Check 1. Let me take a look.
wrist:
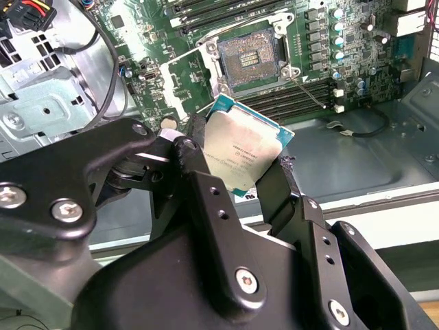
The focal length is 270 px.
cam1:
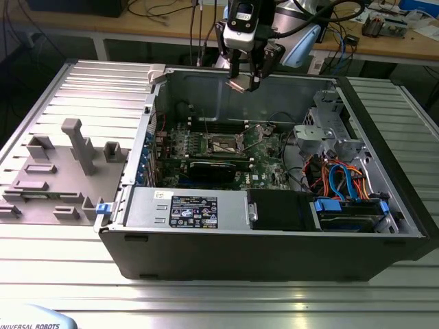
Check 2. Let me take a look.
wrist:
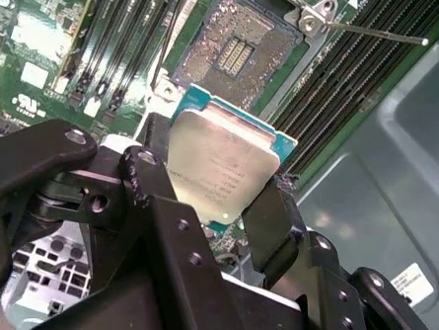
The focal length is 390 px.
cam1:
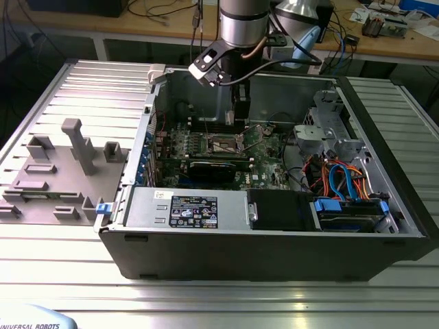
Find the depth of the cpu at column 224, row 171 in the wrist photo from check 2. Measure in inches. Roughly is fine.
Approximately 6 inches
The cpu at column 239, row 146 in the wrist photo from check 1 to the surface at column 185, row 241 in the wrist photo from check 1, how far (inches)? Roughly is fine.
Approximately 3 inches
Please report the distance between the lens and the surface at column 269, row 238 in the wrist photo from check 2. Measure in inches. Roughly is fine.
Approximately 5 inches
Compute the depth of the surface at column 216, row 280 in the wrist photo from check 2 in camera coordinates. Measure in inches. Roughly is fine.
Approximately 3 inches
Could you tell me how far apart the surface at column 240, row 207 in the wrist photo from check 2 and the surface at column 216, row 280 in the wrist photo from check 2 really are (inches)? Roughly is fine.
Approximately 3 inches
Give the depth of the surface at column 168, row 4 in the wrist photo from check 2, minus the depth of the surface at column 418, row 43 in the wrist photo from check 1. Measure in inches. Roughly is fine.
-2 inches
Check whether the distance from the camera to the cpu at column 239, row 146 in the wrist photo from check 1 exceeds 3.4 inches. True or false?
True
